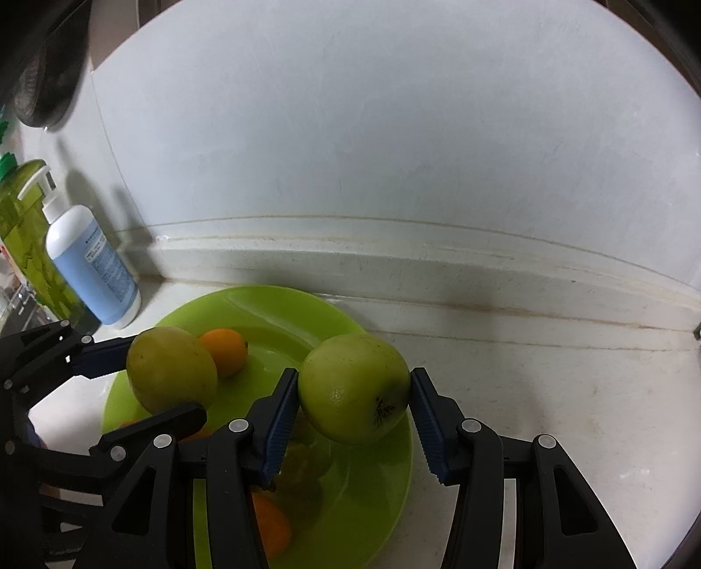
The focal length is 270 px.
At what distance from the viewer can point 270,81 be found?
10.8 centimetres

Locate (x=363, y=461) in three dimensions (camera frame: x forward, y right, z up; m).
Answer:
(0.120, 0.005, -0.082)

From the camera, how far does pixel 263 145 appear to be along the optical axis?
14.2 centimetres

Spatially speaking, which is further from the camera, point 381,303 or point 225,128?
point 381,303

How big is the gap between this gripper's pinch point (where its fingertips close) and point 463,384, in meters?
0.078

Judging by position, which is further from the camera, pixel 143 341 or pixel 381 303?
pixel 381 303

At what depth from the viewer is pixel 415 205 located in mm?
159

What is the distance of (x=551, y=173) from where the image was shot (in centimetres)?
11.7

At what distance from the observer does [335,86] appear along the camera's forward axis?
109mm

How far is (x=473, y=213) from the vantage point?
0.506 ft

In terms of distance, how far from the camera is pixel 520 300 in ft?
0.589

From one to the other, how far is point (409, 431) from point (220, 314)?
0.508ft

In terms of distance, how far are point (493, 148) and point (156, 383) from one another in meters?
0.207

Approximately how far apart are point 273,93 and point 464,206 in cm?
13.5

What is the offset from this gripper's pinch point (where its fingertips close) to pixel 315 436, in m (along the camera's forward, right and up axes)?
(0.007, -0.023, -0.039)

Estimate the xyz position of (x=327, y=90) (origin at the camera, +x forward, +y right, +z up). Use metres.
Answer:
(0.111, -0.014, 0.113)

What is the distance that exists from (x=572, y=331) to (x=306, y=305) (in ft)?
0.720

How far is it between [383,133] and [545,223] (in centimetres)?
12.1

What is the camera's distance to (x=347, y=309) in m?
0.204

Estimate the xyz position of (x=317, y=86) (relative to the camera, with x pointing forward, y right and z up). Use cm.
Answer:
(11.0, -2.0, 11.5)

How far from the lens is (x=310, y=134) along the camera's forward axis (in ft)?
0.439

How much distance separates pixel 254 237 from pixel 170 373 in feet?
0.432

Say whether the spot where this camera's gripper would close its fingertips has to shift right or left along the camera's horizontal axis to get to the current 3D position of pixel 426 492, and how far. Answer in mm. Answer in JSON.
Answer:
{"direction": "right", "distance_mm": 39}

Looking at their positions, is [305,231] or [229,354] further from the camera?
[305,231]

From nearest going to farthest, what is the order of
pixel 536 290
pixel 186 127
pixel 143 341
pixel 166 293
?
1. pixel 143 341
2. pixel 186 127
3. pixel 536 290
4. pixel 166 293

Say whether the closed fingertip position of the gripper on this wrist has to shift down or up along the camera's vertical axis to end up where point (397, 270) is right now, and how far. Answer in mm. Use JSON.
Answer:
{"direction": "up", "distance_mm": 58}

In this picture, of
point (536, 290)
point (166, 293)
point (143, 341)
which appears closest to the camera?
point (143, 341)
